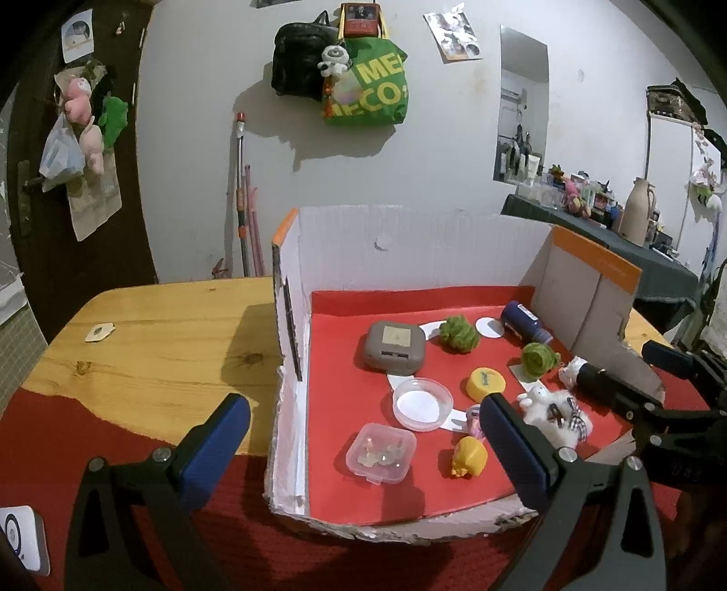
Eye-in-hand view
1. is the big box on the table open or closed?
It's open, with the inside fully visible.
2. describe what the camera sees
A room with a wooden table holding an open red-lined box of small toys and containers, black and blue gripper fingers in front, and bags hanging on a white wall behind.
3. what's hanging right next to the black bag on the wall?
A green bag with yellow lettering is hanging next to it.
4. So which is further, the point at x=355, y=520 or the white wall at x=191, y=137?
The white wall at x=191, y=137 is further.
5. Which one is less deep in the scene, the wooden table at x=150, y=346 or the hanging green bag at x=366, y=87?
The nearer one is the wooden table.
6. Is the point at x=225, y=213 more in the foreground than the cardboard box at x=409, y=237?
no
